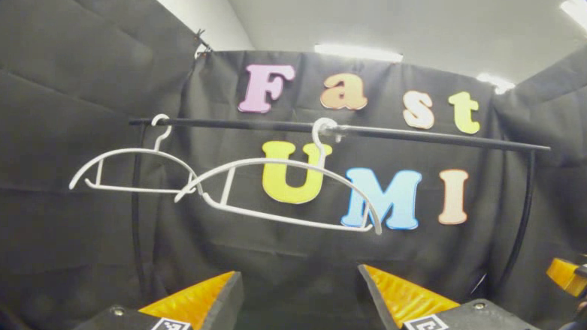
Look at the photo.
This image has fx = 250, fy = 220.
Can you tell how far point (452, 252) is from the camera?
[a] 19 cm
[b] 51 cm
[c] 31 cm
[b]
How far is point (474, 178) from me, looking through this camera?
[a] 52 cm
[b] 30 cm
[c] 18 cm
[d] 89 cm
[a]
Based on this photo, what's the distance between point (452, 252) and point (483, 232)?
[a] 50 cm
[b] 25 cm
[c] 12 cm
[c]
